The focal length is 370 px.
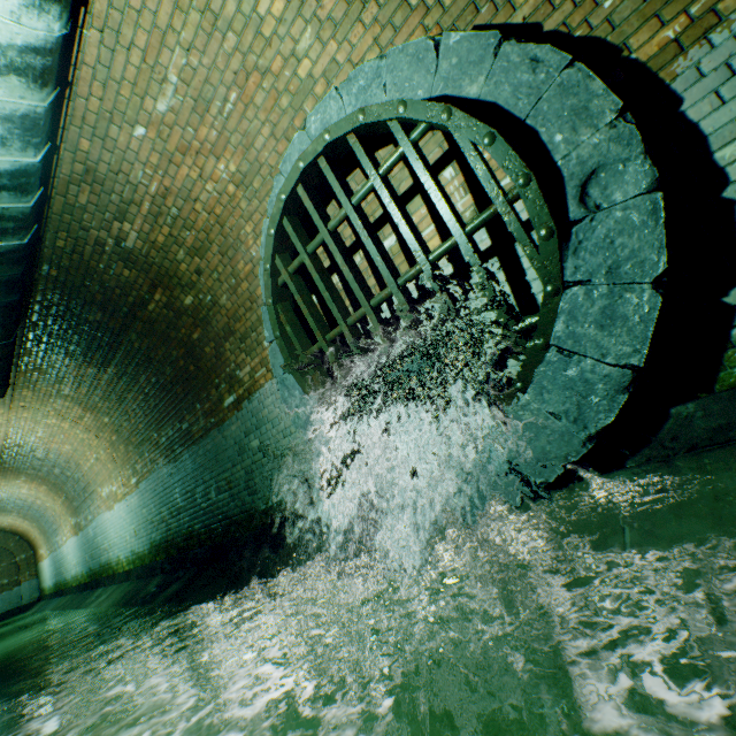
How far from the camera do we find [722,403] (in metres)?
1.79

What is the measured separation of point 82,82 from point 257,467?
4.28m

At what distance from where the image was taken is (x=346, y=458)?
3295mm

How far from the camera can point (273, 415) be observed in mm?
4562

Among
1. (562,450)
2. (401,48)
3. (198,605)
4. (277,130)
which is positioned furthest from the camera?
(198,605)

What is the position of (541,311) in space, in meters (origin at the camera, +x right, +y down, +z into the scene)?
(1.02, -0.34, 2.17)

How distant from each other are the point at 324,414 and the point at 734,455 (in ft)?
8.96

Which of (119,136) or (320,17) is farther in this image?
(119,136)

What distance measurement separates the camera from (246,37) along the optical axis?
2.98m

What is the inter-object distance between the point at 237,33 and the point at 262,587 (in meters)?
4.91

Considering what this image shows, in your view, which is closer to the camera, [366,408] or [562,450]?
[562,450]

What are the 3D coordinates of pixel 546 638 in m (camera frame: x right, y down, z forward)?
(0.67, 1.01, 1.37)

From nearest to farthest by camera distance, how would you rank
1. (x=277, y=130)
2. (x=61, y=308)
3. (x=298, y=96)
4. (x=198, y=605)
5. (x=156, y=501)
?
(x=298, y=96), (x=277, y=130), (x=198, y=605), (x=61, y=308), (x=156, y=501)

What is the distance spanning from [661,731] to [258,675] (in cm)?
209

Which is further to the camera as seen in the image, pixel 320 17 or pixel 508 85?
pixel 320 17

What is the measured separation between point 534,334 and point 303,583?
2774mm

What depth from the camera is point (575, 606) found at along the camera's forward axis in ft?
4.83

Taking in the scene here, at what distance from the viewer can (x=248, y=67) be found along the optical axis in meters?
3.13

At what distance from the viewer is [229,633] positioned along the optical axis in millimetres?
2896

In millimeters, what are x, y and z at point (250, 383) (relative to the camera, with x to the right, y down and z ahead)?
(-1557, 205, 4859)

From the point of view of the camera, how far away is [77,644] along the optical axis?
5625mm

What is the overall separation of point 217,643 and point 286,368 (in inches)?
92.6

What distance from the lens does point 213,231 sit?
4305 mm
